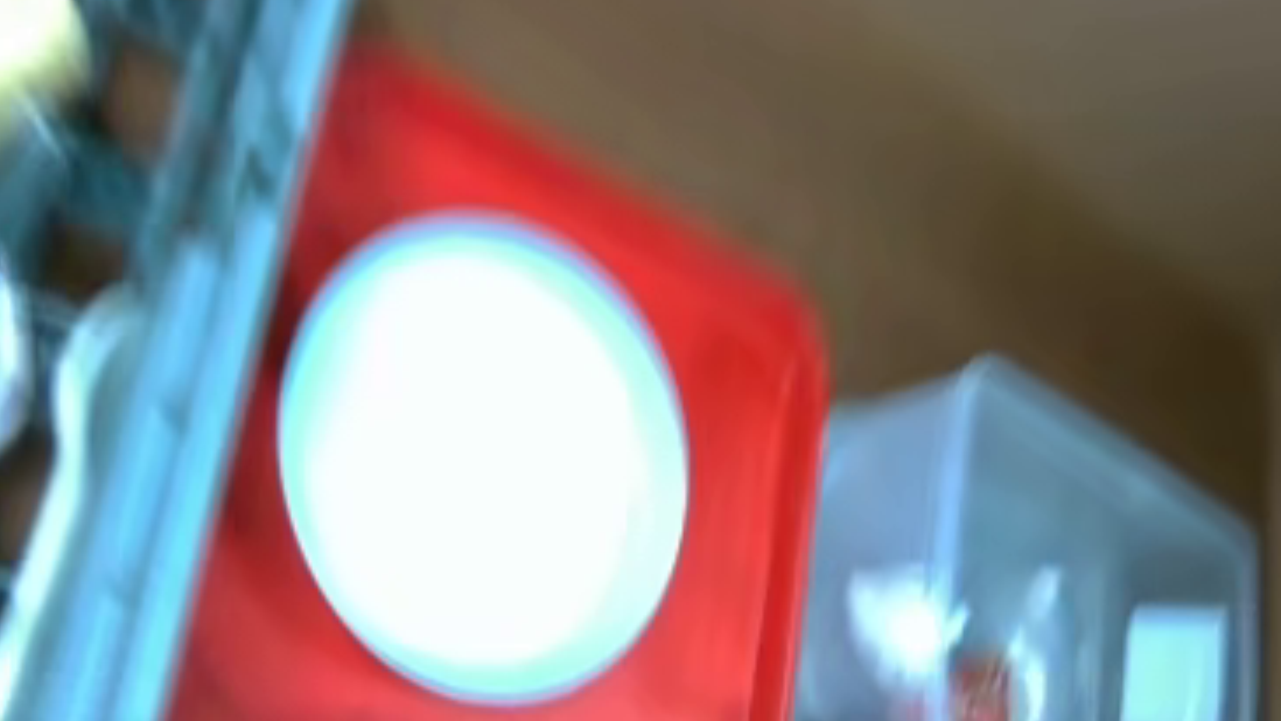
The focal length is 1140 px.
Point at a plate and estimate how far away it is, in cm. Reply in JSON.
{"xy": [481, 453], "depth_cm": 46.1}
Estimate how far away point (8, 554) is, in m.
0.338
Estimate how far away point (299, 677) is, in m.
0.403
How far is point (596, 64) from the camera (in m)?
0.531
